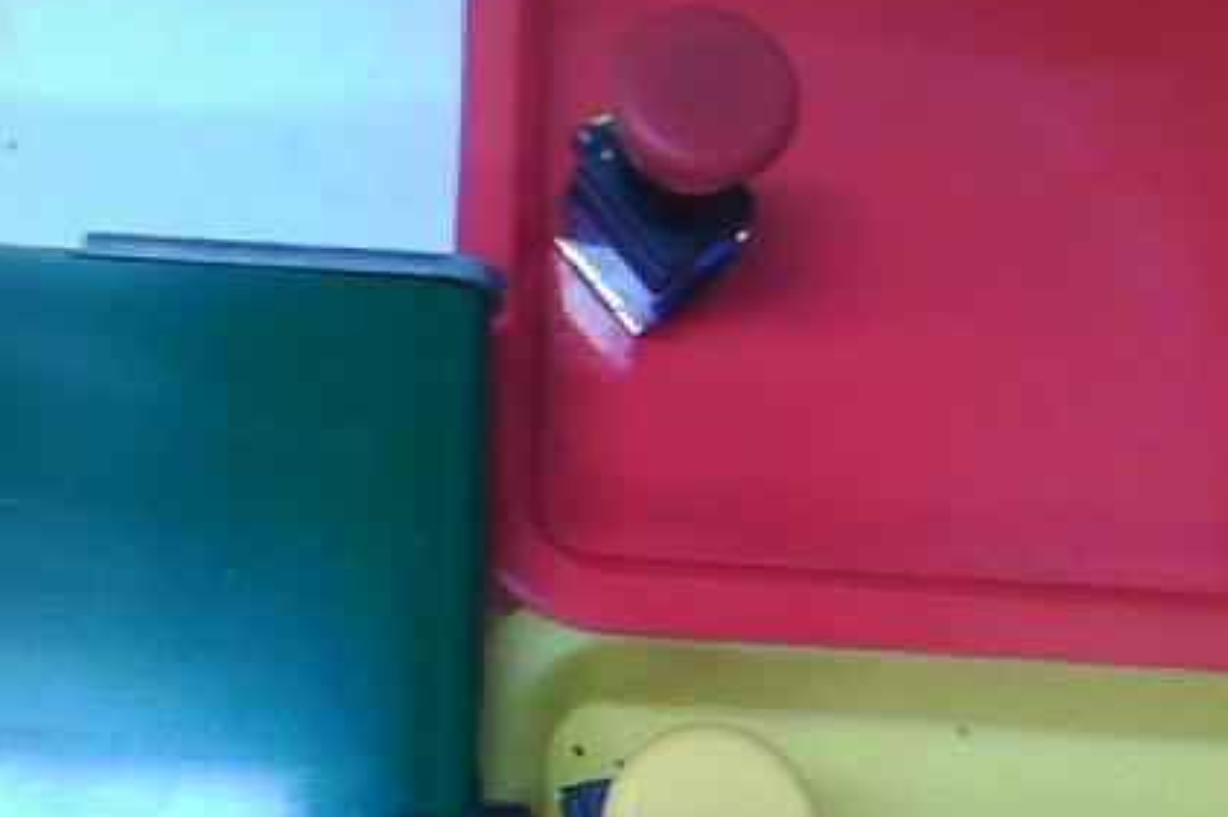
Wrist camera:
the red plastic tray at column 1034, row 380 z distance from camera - 355 mm.
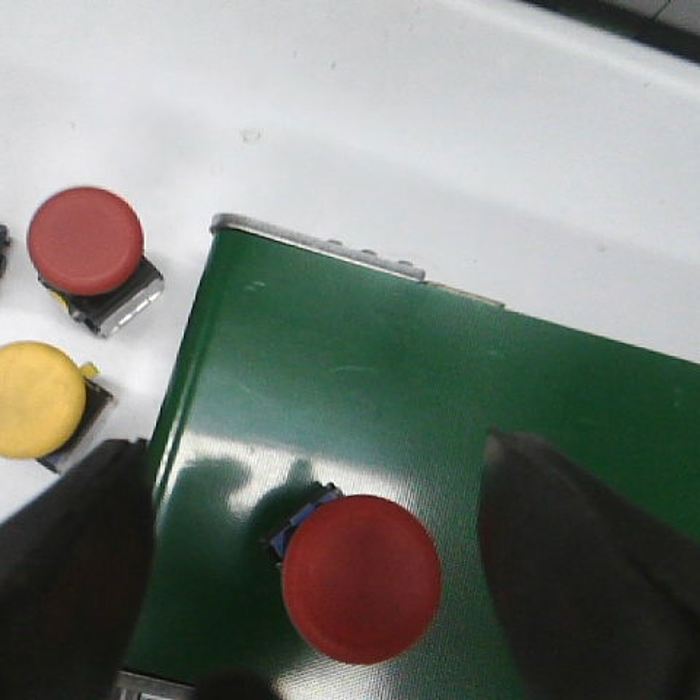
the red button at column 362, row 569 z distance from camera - 167 mm.
